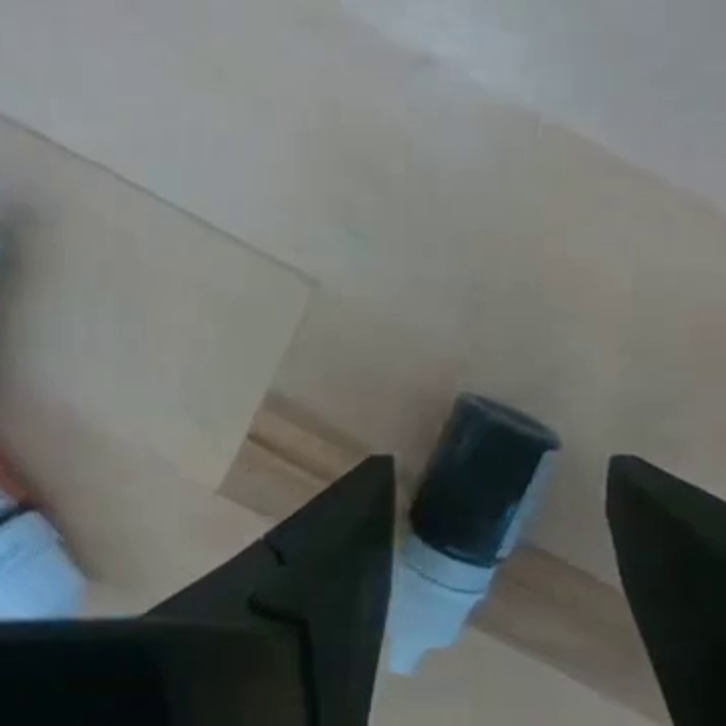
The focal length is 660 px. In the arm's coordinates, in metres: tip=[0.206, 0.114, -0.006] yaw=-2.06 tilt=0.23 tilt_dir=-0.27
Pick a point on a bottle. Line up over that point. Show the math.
Bottle: pixel (489, 470)
Spot straight below the gripper: (502, 477)
Error right in the image: about -0.002 m
Error up in the image: about 0.001 m
Image right, in the arm's axes = (cos(yaw), sin(yaw)) = (cos(-2.06), sin(-2.06)) = (-0.470, -0.883)
Image up, in the arm's axes = (-sin(yaw), cos(yaw)) = (0.883, -0.470)
Move = error right * image right + error up * image up = -0.002 * (-0.470, -0.883) + 0.001 * (0.883, -0.470) = (0.002, 0.001) m
Goal = tip + move = (0.206, 0.114) + (0.002, 0.001) = (0.208, 0.115) m
Distance to move = sqrt(0.002^2 + 0.001^2) = 0.002 m
Lined up before moving (within 0.02 m)? 0.002 < 0.02, so yes
